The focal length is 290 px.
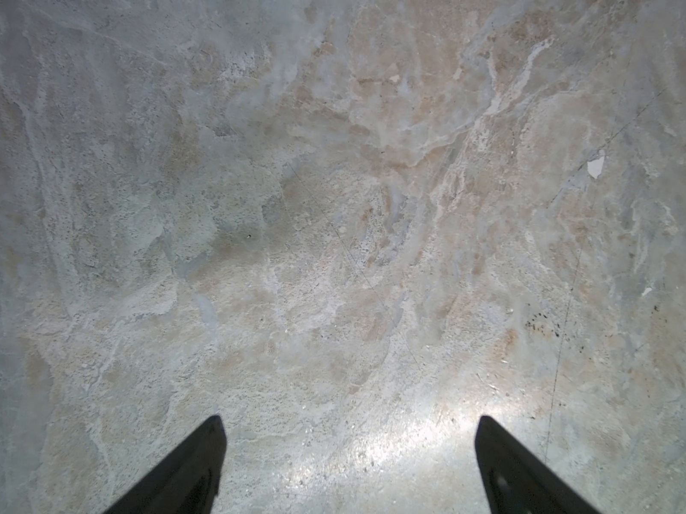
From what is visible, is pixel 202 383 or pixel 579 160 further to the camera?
pixel 579 160

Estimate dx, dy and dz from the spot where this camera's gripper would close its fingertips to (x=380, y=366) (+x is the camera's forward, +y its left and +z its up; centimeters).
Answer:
(12.7, -2.7, -2.7)

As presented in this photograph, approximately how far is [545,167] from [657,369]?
0.641 ft

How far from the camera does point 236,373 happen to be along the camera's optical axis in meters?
0.209

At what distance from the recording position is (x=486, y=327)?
23.1 centimetres

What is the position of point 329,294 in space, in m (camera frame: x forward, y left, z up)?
(0.219, 0.010, -0.027)

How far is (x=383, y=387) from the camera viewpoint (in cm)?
21.9

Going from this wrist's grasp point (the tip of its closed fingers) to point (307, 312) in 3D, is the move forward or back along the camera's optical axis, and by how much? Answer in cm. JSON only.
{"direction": "forward", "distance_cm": 12.4}

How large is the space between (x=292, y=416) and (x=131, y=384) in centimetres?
11.2

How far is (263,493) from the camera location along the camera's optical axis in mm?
206

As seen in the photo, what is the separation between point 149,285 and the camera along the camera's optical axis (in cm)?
20.7

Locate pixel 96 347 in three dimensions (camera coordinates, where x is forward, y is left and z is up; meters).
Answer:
(0.201, 0.168, -0.058)

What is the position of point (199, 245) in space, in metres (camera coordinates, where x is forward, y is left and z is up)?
(0.212, 0.103, 0.007)

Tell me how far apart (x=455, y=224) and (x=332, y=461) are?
196 mm

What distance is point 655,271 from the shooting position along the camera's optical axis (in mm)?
250

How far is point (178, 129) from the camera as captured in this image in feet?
0.705

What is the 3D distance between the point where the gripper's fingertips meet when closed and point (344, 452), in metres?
0.147

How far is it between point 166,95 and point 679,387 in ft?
1.583

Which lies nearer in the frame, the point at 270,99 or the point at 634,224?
the point at 270,99

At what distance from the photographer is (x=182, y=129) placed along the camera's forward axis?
215mm

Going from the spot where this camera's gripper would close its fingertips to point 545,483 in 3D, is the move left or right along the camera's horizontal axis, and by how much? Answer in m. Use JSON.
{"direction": "right", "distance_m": 0.044}

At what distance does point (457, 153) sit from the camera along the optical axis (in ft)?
0.777

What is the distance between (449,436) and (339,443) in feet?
0.285

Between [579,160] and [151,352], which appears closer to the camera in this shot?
[151,352]

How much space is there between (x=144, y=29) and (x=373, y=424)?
320 mm
